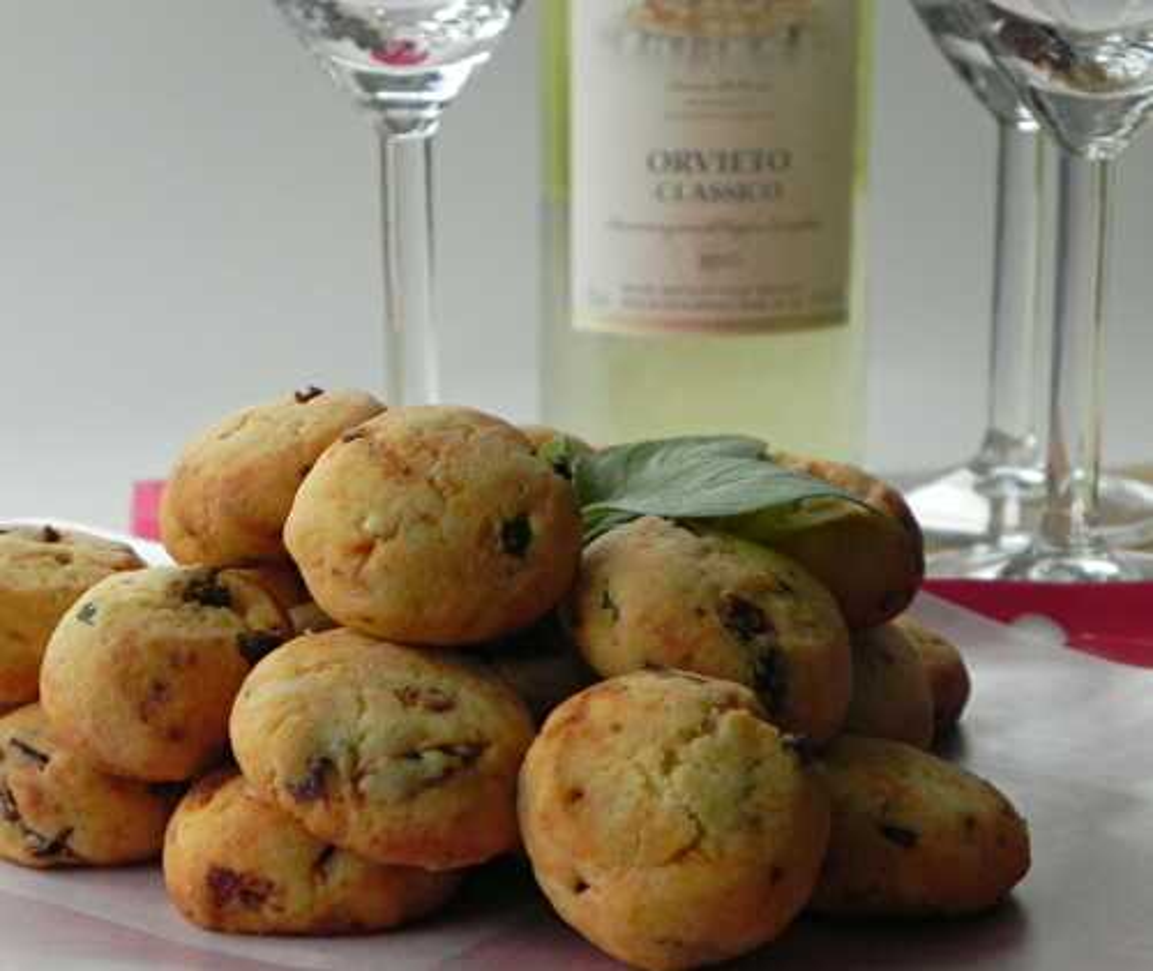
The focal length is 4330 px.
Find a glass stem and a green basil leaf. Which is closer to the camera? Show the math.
Glass stem: at (1078, 356), depth ≈ 95.1 cm
Green basil leaf: at (702, 487), depth ≈ 70.8 cm
Comparison: 70.8 < 95.1
Closer to the camera: green basil leaf
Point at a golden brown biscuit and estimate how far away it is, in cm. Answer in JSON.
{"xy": [386, 748], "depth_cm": 65.1}
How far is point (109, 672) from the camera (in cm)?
67.5
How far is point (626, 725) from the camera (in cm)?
65.1
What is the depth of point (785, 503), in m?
0.707
